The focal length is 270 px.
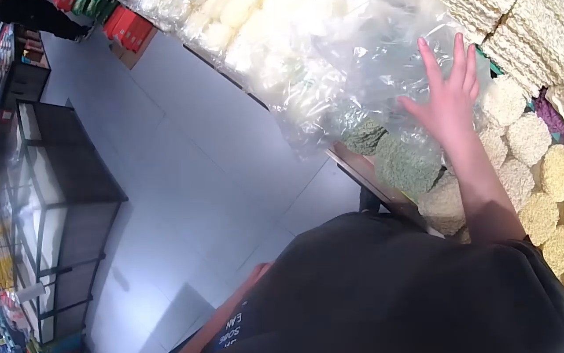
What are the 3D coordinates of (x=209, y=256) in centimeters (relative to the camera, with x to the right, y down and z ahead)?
(-46.9, 51.5, 165.0)

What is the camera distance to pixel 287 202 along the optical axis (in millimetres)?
1511

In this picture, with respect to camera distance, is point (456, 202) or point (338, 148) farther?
point (338, 148)

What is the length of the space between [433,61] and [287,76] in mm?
320

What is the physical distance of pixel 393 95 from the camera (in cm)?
46.4

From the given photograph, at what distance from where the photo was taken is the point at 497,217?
0.321m

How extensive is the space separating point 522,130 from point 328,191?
1077mm

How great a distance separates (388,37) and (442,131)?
0.179m

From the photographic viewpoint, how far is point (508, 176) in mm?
398

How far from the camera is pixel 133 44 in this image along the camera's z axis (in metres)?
1.651

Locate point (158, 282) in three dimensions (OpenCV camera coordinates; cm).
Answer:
(-96.2, 80.7, 182.0)

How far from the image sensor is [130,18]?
1.571 m

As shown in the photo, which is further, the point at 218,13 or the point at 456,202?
the point at 218,13

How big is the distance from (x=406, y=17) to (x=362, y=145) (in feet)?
0.956

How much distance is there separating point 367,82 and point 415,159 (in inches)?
6.72

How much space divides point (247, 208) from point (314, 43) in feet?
4.145

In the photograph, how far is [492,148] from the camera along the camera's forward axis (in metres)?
0.410

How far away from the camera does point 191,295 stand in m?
1.662

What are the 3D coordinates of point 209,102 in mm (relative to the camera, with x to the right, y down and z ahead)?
(-471, -477, 1666)

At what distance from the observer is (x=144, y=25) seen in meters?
1.620
